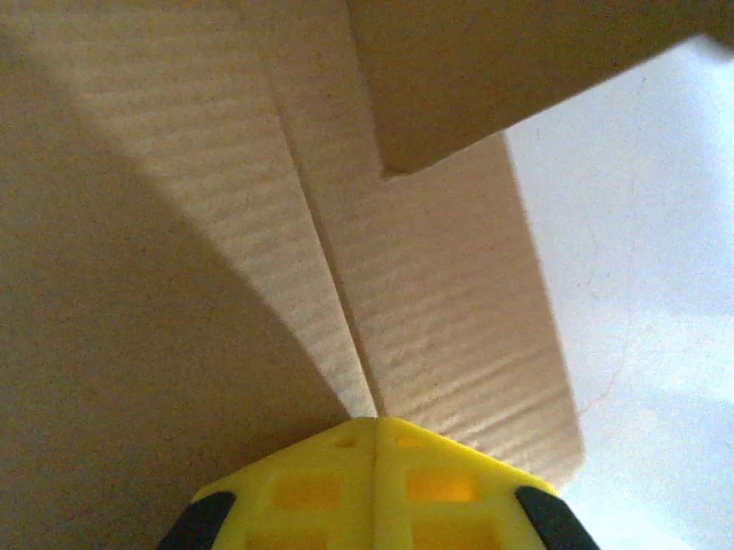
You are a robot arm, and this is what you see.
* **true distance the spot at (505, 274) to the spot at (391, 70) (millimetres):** 57
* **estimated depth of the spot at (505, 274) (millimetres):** 115
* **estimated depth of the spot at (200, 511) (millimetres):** 59
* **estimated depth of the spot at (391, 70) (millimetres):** 89
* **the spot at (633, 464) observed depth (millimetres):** 141
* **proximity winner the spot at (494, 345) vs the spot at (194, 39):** spot at (194, 39)
